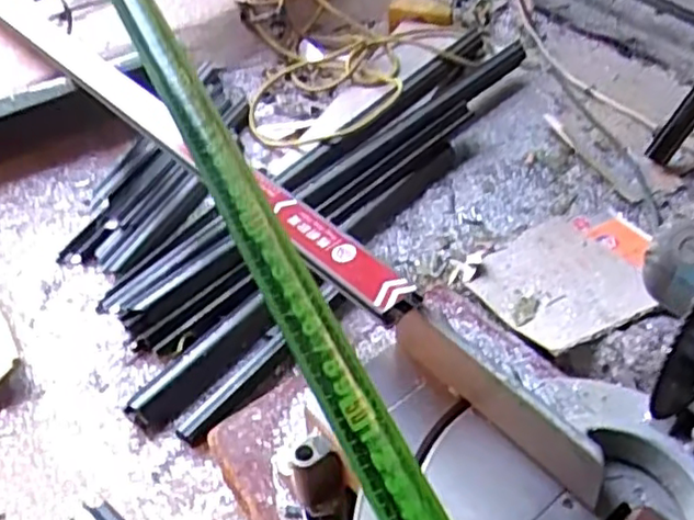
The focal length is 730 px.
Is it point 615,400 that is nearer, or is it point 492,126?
point 615,400

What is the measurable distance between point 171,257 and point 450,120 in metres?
0.425

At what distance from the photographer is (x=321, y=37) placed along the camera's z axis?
1197 millimetres

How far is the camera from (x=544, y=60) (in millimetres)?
1120

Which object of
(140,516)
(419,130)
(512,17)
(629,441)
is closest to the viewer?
(629,441)

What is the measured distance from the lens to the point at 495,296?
0.813 meters

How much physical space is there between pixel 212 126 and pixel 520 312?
51.7 cm

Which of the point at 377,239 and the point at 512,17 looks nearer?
the point at 377,239

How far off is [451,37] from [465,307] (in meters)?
0.532

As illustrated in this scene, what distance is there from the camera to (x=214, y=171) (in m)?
0.346

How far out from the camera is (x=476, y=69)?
3.577 feet

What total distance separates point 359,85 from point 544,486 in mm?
689

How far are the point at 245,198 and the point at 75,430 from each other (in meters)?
0.519

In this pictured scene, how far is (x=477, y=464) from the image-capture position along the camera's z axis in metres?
0.586

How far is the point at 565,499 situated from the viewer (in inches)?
22.05

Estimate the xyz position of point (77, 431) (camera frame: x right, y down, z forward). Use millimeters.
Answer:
(-273, 174, 750)

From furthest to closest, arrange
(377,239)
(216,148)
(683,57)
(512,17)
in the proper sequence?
(512,17) > (683,57) > (377,239) > (216,148)

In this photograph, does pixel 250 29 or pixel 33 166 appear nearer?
pixel 33 166

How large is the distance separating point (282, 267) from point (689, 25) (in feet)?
3.483

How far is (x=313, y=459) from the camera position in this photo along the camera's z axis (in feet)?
2.014

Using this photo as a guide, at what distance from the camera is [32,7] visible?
3.856 ft

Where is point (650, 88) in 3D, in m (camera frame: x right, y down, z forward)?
(0.454, -0.256, 1.067)

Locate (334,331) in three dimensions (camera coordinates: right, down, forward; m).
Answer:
(-0.005, 0.028, 0.288)
